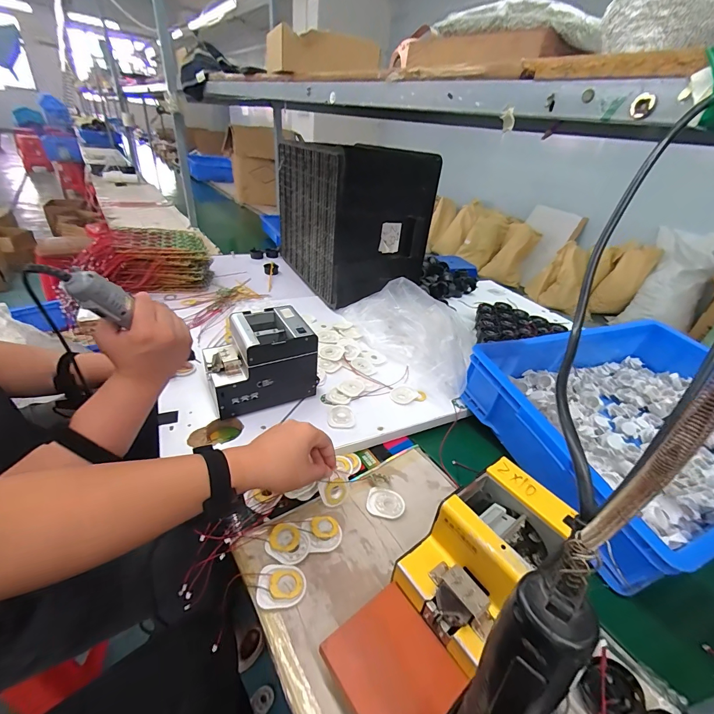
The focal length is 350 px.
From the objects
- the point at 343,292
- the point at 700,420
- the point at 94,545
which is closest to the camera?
the point at 700,420

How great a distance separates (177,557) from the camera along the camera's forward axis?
0.573 metres

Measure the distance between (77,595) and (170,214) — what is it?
1851mm

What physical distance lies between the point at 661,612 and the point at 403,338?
687 mm

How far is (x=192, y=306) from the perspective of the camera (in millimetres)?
981

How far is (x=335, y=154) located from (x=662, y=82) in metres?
0.708

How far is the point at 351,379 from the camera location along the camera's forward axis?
2.416 feet

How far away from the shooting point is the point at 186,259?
3.343 ft

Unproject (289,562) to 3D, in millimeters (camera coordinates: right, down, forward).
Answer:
(-88, 266, 450)

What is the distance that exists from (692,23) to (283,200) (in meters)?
1.131

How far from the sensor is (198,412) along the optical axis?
63.5 centimetres

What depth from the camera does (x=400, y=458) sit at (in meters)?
0.620

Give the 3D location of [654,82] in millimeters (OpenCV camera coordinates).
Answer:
(239, -220, 279)

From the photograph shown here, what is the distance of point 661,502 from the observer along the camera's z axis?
49.8 cm

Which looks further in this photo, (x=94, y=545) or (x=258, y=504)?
(x=258, y=504)

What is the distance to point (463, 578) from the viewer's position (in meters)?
0.364

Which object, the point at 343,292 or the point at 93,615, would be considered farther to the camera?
the point at 343,292

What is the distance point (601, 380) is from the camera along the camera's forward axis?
82.0 centimetres

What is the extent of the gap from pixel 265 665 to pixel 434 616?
0.816m

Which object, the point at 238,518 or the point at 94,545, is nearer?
the point at 94,545

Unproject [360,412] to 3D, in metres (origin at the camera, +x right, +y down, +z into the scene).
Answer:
(0.006, 0.105, 0.668)

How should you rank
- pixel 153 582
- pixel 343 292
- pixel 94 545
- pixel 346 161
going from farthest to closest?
pixel 343 292
pixel 346 161
pixel 153 582
pixel 94 545

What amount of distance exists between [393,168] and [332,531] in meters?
0.843
